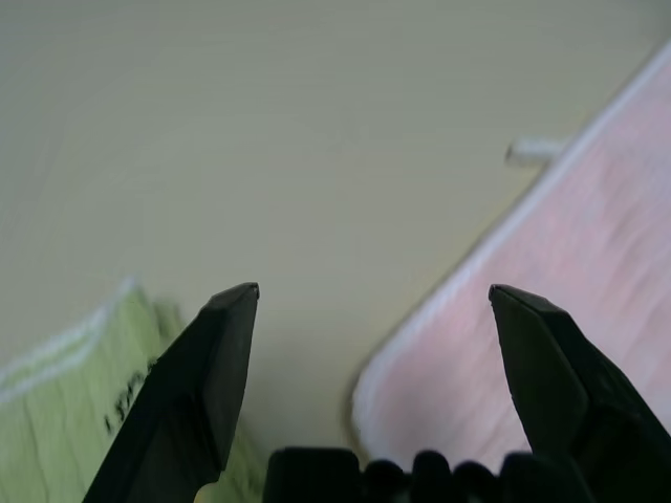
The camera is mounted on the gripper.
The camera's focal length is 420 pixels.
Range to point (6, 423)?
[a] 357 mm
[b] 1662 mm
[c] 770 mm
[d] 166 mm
d
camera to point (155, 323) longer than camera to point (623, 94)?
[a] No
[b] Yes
a
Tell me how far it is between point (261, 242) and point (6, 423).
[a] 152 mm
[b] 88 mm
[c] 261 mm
a
